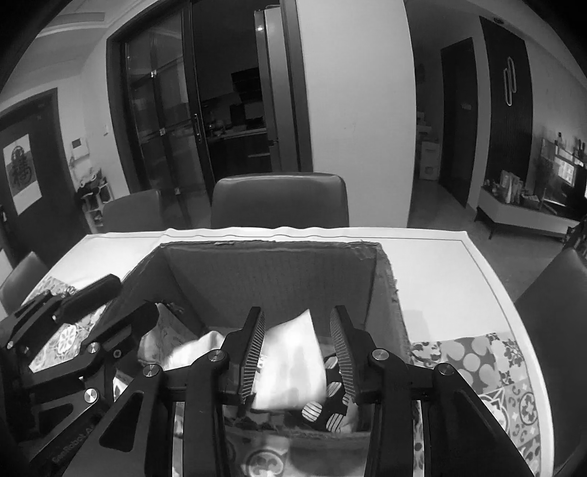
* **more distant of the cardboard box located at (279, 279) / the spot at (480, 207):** The spot at (480, 207)
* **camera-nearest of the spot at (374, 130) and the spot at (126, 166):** The spot at (374, 130)
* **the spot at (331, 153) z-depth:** 1143mm
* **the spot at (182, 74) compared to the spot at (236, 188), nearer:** The spot at (236, 188)
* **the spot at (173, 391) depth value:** 61mm
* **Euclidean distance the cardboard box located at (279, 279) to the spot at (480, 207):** 2408mm
